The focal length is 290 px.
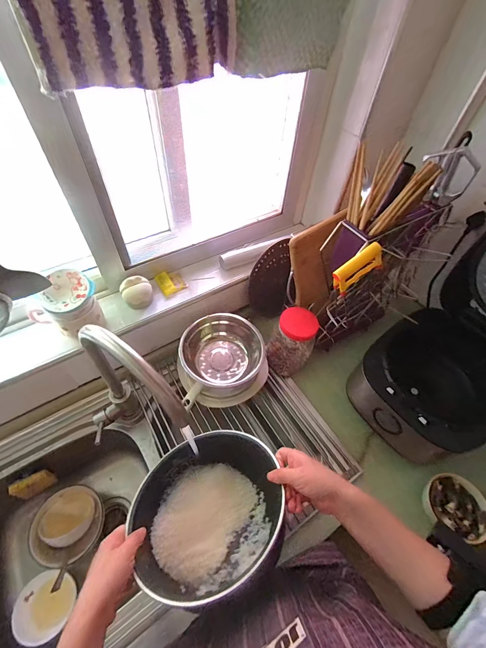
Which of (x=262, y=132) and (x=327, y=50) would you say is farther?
(x=262, y=132)

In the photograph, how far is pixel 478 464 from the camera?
0.725 m

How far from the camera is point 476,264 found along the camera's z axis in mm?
611

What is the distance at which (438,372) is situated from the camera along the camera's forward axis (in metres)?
0.711

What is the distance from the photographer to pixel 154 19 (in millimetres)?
311

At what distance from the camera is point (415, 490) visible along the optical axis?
624mm

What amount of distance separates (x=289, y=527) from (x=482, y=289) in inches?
25.24

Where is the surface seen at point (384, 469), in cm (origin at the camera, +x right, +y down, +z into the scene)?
(31.2, 32.0, 63.4)

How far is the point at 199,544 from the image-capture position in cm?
46.4

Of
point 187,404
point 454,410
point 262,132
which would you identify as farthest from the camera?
point 262,132

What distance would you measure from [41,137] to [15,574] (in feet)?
2.829

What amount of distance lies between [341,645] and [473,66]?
0.888 meters

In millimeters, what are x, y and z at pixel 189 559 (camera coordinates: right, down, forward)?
(-84, 367, 448)

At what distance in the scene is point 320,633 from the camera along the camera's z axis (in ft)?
0.815

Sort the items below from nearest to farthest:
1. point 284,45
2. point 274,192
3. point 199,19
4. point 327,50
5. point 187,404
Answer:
point 199,19
point 284,45
point 327,50
point 187,404
point 274,192

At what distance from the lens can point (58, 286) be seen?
0.549m

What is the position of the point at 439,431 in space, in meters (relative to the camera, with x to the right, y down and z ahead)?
(0.359, 0.197, 0.526)

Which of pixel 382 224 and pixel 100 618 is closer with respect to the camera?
pixel 100 618

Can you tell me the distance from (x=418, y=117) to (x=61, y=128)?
738mm

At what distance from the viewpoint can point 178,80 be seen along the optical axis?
0.350 metres

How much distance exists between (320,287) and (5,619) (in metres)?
0.941

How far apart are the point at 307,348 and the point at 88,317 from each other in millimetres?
510

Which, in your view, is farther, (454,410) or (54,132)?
(454,410)
